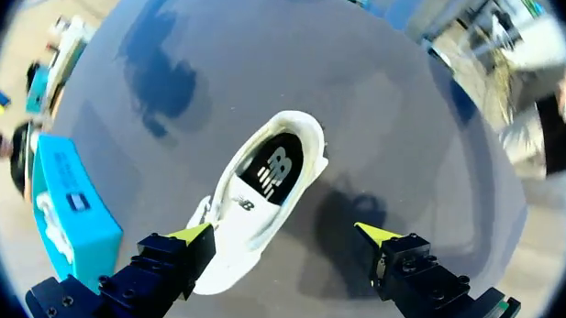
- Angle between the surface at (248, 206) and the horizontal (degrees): 14
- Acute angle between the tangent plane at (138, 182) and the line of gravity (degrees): 90
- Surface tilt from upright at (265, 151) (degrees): 23
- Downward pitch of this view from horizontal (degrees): 86
